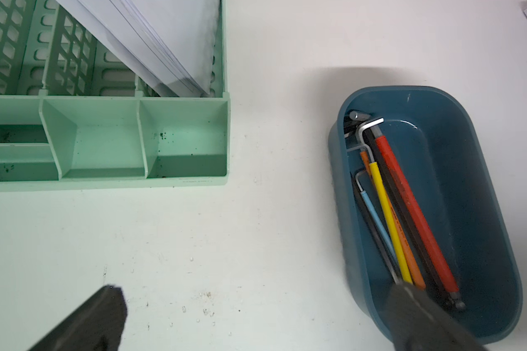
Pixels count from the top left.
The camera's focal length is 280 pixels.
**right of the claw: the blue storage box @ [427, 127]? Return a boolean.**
true

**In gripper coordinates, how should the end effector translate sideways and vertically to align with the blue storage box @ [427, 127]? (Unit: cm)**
22.6 right / 6.7 down

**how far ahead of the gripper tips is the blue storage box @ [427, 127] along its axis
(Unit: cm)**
27.6

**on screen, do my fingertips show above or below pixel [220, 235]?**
below

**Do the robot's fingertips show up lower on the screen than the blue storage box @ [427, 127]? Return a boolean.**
true

